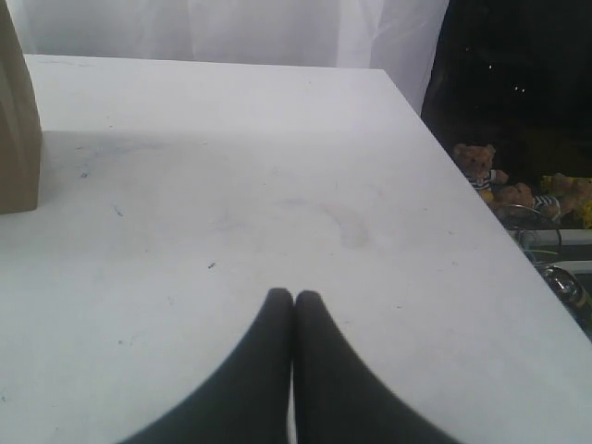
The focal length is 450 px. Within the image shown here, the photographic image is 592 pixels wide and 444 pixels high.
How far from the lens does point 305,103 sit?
60.5 centimetres

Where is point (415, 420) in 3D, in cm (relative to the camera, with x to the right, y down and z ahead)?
(1.7, 3.1, 6.6)

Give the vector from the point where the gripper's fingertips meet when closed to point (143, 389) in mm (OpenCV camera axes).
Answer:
(-88, 77, 147)

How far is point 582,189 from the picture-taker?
1463 millimetres

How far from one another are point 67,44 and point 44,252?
0.505 metres

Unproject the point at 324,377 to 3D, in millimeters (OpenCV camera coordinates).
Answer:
(5, 30, 77)

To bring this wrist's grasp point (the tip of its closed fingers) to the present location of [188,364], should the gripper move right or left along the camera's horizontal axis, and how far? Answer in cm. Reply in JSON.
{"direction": "left", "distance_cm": 6.5}

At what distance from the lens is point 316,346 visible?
0.288 feet

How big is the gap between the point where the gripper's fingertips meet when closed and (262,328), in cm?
2.8

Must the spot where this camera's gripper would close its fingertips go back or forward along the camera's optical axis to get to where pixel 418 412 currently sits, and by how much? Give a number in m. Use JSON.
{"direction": "forward", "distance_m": 0.150}

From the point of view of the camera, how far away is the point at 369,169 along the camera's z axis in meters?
0.482

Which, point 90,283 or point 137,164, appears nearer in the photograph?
point 90,283

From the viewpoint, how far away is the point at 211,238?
377 mm

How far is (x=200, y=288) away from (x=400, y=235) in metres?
0.178

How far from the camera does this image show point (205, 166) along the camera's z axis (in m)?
0.462

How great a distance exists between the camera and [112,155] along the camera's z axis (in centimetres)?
46.3

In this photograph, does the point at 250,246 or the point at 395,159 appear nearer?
the point at 250,246

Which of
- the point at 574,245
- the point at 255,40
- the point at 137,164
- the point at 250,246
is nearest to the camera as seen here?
the point at 250,246

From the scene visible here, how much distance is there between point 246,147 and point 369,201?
0.498ft

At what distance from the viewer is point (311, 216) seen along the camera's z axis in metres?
0.410

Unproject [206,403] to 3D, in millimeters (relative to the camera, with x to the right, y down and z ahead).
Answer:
(-13, 30, 68)

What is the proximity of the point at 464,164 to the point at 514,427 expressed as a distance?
133.0 cm

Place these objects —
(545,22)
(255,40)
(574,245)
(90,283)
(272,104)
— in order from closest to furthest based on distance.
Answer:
(90,283), (272,104), (255,40), (574,245), (545,22)

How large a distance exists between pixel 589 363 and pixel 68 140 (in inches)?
19.60

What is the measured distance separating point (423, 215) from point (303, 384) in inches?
14.25

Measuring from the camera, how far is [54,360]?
277 millimetres

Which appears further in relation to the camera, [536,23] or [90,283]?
[536,23]
